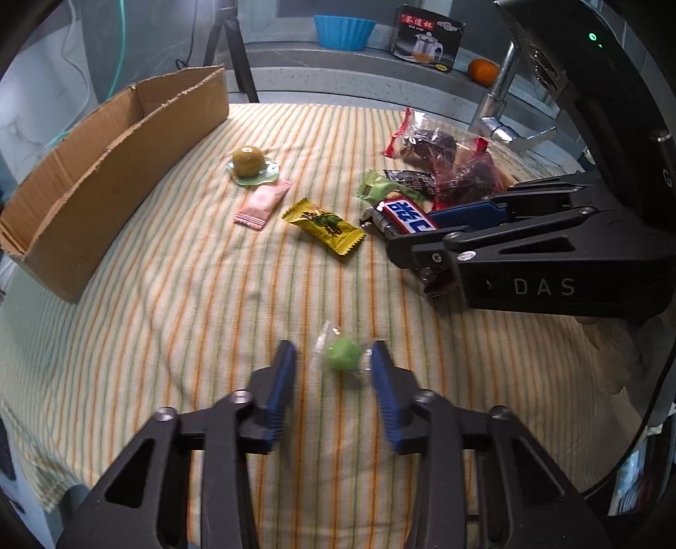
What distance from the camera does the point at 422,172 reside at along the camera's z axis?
0.190 metres

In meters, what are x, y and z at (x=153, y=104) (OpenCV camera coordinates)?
(-0.239, -0.236, 0.222)

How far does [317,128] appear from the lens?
9.16 inches

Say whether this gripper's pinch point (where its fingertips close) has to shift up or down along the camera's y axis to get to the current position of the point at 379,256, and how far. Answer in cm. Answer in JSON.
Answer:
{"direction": "up", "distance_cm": 5.0}

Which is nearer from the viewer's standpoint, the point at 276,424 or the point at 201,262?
the point at 276,424

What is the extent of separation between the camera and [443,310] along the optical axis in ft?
0.470

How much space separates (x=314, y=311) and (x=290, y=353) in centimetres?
3.2

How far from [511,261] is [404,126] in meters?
0.199

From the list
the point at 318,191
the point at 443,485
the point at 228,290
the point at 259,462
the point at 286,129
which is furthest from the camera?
the point at 286,129

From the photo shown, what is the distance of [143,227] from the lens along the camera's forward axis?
0.153 metres

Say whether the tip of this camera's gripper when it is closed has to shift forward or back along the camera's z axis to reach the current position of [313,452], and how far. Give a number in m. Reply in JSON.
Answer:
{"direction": "back", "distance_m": 0.029}

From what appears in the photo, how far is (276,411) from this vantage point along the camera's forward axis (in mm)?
76

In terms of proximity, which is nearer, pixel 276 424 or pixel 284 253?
pixel 276 424

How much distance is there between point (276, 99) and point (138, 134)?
303 mm

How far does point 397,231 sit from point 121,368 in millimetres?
183

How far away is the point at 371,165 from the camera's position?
0.203 m

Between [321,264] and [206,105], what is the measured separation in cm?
19.9

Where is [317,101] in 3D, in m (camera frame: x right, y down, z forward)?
(-0.026, -0.293, 0.351)

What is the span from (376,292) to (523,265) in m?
0.092

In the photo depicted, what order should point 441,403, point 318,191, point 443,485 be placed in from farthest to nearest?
point 318,191 → point 441,403 → point 443,485

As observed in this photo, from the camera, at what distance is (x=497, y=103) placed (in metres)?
0.230

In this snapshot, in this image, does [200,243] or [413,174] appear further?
[413,174]

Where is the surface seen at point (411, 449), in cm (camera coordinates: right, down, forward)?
(2.3, 4.9, 6.1)

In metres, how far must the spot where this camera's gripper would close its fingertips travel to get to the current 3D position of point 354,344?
0.015

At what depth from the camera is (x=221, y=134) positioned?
21.6cm

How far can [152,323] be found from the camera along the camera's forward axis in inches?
4.73

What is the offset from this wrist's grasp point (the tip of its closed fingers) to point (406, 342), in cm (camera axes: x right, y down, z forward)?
(3.9, -0.2, 0.2)
